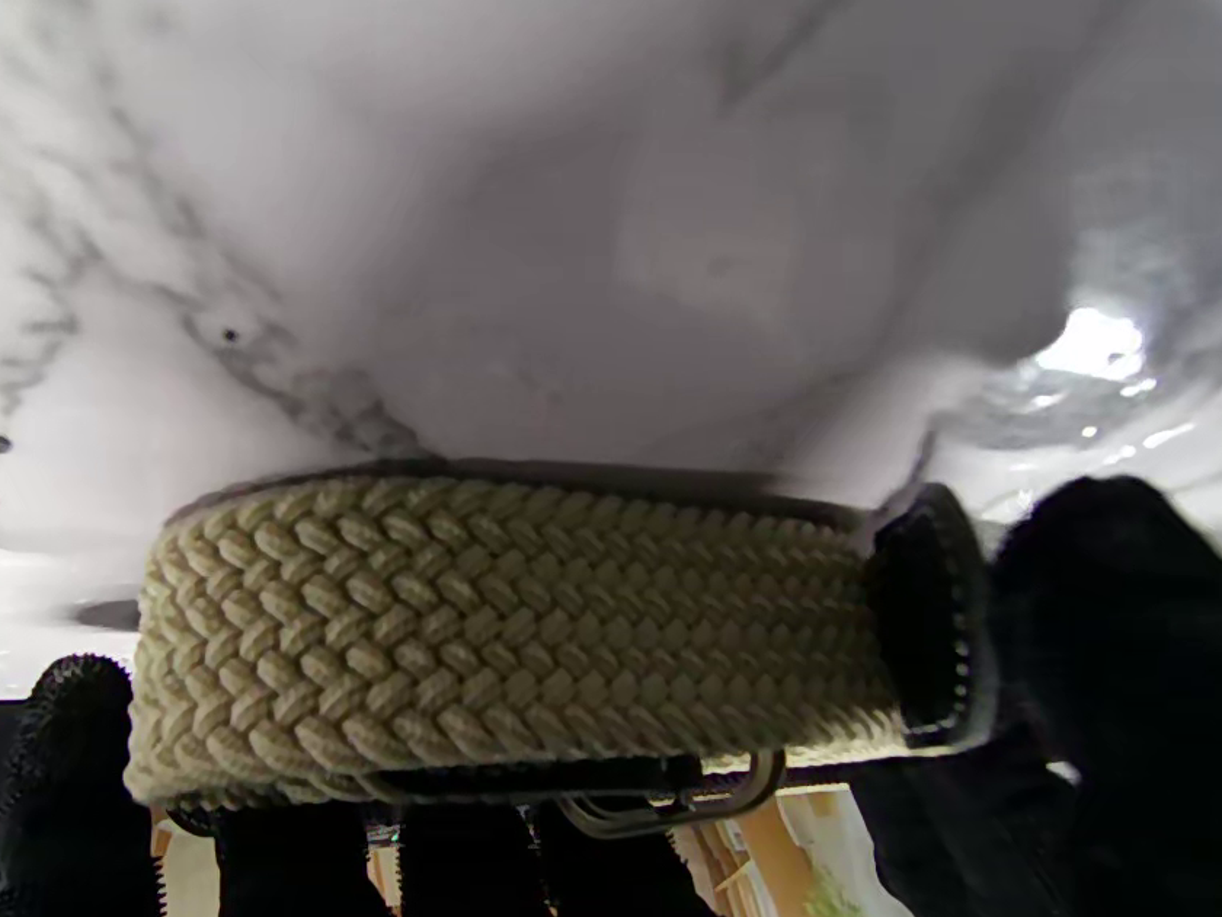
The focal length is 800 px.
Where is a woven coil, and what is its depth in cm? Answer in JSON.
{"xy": [403, 620], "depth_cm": 7.3}
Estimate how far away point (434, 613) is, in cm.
7.4
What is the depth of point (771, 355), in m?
0.077
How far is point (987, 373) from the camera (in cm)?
8.4
